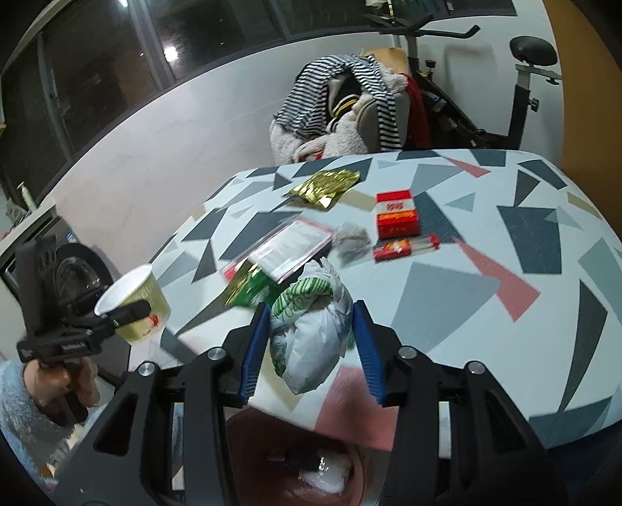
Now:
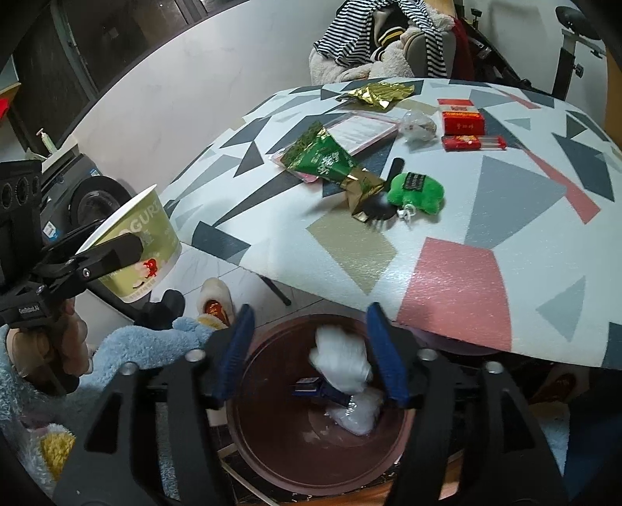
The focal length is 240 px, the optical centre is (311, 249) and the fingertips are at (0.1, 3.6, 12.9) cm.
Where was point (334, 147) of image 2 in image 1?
[264, 282]
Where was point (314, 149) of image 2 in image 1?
[246, 287]
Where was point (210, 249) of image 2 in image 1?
[175, 356]
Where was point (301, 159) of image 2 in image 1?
[235, 298]
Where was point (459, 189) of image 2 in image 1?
[380, 309]
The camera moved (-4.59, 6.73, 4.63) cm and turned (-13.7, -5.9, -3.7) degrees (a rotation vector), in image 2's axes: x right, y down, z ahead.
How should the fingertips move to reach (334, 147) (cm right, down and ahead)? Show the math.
Match in image 1: (264, 282)
Lens distortion: too large to triangulate
Depth ≈ 20.9 cm
Right of the camera ≈ 2.1 cm
Down from the camera ≈ -9.5 cm
Offset = (right, down, depth) − fingertips = (2.1, -9.5, 20.9) − (0.1, 3.6, 12.9) = (2.0, -13.1, 8.0) cm
Would closing now pinch that exact spot? no
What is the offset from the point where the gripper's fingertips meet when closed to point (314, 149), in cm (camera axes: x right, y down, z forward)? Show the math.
Match in image 1: (246, 287)
Lens distortion: too large to triangulate
Depth ≈ 20.2 cm
Right of the camera ≈ 0.3 cm
Down from the camera ≈ -9.0 cm
Offset = (right, down, depth) − fingertips = (0.3, -9.0, 20.2) − (0.1, 3.6, 12.9) = (0.2, -12.6, 7.3) cm
Would closing now pinch that exact spot? no
